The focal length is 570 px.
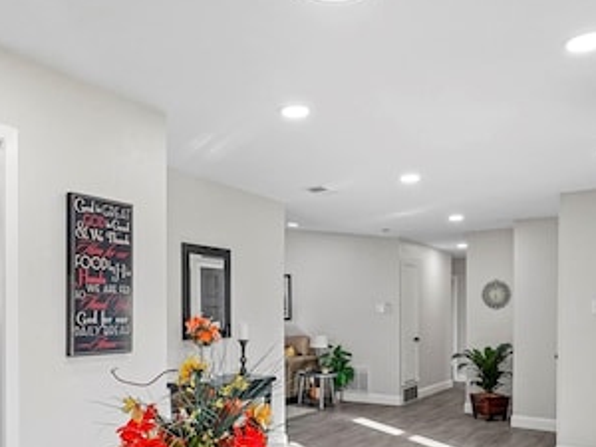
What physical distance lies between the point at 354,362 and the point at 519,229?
296 centimetres

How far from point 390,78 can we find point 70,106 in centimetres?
156

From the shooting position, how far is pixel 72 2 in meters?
2.18

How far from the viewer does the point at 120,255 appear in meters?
2.89

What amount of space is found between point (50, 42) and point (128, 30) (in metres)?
0.36

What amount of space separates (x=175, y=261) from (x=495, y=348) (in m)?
4.97

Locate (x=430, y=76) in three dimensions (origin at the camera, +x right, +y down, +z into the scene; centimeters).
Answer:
(62, -69, 296)

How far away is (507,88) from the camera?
10.3 feet

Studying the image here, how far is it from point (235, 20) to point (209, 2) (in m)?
0.16

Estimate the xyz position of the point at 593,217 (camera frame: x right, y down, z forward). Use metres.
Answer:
(2.60, -0.01, 5.43)

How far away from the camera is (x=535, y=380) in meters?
6.80

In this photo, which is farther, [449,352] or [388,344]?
[449,352]

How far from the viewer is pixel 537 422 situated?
6713mm

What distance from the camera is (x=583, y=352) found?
529 cm

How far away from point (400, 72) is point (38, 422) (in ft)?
7.71

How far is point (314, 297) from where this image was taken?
869cm

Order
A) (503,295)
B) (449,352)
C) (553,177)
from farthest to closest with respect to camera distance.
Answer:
(449,352) → (503,295) → (553,177)

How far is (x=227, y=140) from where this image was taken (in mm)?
3894

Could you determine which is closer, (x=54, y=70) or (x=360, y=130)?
(x=54, y=70)

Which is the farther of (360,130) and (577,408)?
(577,408)

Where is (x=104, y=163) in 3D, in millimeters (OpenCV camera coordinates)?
(-1002, -296, 2910)

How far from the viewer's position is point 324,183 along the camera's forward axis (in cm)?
518

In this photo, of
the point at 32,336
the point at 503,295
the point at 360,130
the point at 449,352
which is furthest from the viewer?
the point at 449,352
